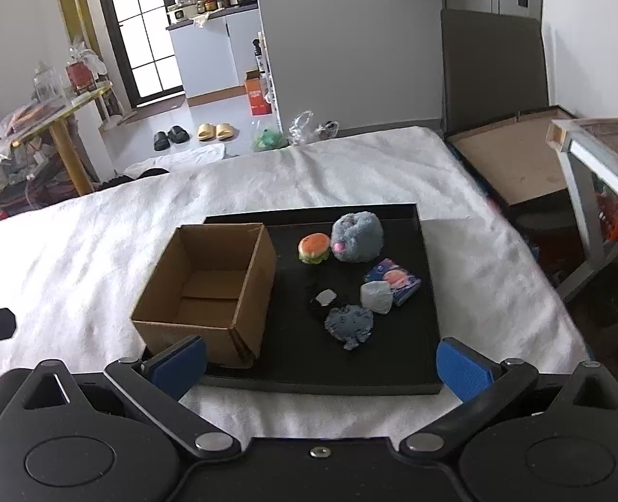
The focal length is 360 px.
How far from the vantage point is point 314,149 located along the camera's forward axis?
2.748 feet

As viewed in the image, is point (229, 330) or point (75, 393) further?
point (229, 330)

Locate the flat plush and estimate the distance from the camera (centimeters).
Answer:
(350, 323), 44.1 centimeters

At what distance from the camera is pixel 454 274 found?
0.483 m

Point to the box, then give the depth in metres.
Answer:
(210, 291), 0.518 metres

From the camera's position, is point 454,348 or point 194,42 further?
point 194,42

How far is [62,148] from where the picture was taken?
1.091 m

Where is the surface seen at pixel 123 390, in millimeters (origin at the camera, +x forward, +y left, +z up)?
(70, 43, -32)

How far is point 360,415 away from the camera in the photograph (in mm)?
364

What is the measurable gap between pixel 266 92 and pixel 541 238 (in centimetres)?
188.8

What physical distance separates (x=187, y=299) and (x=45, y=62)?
1466 millimetres

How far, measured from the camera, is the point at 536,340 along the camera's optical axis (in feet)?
1.246

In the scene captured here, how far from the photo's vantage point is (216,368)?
1.387 ft

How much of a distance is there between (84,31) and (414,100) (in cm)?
284.7

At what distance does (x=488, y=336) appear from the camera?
40.5 centimetres

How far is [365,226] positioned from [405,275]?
90mm

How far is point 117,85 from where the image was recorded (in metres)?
2.673

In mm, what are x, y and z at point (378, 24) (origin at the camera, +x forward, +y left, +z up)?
(1379, -312, 1040)

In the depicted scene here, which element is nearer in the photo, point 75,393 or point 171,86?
point 75,393
